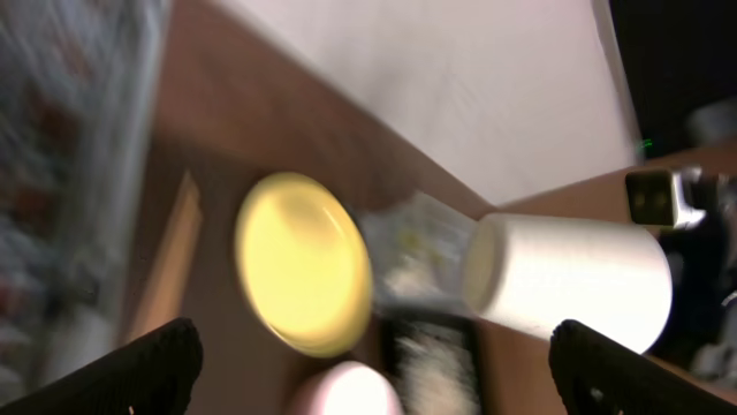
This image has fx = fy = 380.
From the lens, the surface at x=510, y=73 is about 59.4 centimetres away.
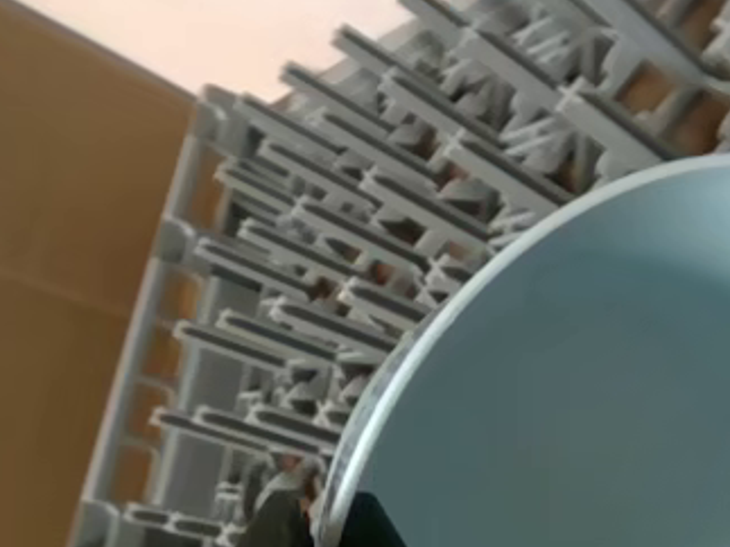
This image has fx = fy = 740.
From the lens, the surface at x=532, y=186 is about 31.4 centimetres away.
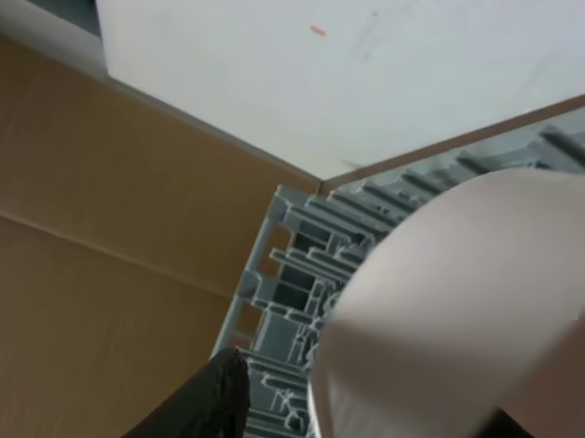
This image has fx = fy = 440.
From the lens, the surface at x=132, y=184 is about 61.9 centimetres away.
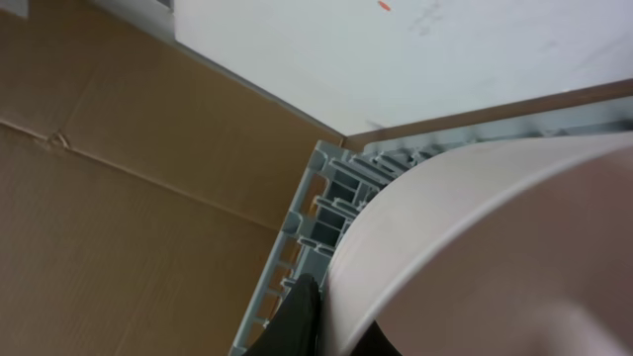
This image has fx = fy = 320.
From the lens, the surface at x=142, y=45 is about 50.0 centimetres away.
